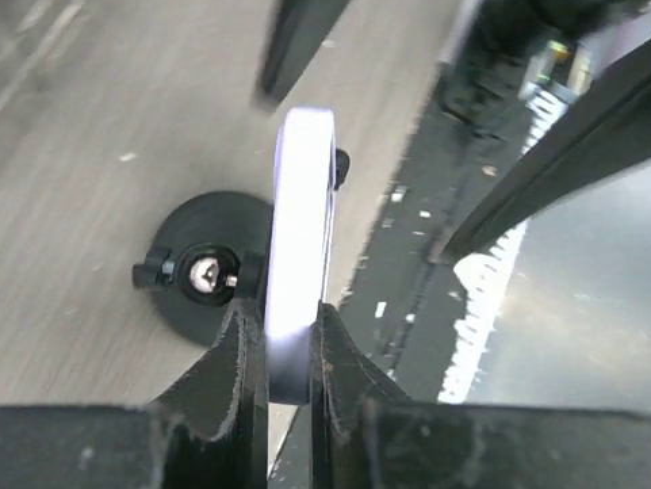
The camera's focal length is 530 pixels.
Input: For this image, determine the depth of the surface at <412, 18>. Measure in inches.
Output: 18.3 inches
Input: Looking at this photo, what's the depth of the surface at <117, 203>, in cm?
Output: 36.6 centimeters
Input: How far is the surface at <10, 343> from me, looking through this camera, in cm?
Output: 33.4 centimeters
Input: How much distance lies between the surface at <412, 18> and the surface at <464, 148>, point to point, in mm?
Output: 122 millimeters
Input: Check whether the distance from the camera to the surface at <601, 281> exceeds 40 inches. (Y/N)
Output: N
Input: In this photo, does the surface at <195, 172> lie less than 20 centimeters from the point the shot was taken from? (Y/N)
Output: N
